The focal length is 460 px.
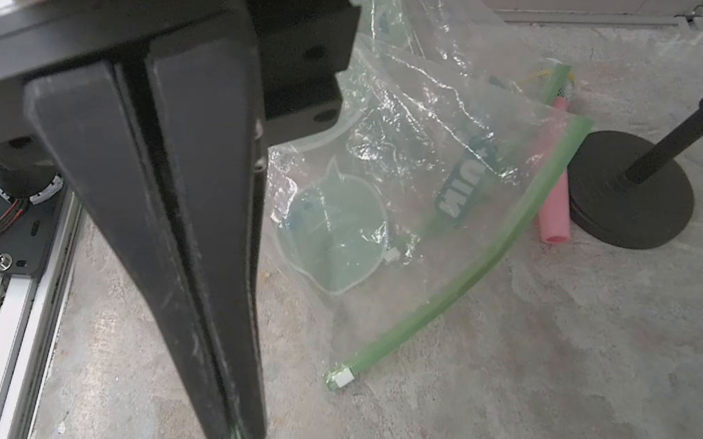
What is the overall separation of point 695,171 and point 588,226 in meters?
0.138

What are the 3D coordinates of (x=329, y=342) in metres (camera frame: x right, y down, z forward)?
(-0.023, 0.100, 0.412)

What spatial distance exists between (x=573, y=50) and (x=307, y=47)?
56.5 centimetres

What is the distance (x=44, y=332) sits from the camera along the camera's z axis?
0.376 m

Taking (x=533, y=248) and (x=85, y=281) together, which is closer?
(x=85, y=281)

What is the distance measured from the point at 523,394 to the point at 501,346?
37mm

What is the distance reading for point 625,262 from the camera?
1.621 ft

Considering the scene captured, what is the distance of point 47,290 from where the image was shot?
38.3 centimetres

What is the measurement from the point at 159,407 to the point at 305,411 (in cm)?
12.1

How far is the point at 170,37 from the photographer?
0.288 ft

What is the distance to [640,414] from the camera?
0.434 metres

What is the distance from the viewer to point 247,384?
0.100 m

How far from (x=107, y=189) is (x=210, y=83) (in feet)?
0.103

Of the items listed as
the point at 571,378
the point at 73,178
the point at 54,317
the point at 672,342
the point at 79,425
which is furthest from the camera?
the point at 672,342

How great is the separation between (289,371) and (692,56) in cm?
56.4

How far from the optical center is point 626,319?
468 millimetres

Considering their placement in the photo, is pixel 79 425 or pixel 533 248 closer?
pixel 79 425

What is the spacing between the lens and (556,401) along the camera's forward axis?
1.397ft

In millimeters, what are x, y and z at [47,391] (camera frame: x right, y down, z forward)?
(-257, 138, 351)

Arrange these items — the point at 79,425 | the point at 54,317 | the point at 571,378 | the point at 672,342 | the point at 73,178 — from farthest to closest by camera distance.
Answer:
the point at 672,342, the point at 571,378, the point at 54,317, the point at 79,425, the point at 73,178

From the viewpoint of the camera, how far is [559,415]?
1.384 feet

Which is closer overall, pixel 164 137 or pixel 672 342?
pixel 164 137

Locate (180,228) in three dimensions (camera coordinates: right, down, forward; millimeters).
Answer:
(-40, 2, 102)
